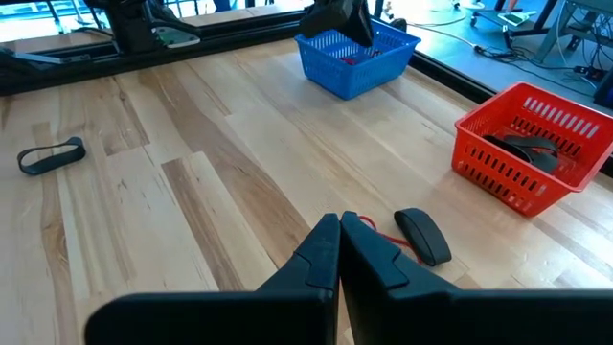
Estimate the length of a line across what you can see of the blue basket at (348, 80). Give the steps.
True size: about 16.1 cm
Edge pixels: (304, 70), (414, 50)
Apparent size = sqrt((414 - 304)^2 + (70 - 50)^2) = 112 px
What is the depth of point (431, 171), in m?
0.332
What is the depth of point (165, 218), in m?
0.268
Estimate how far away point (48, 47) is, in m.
0.474
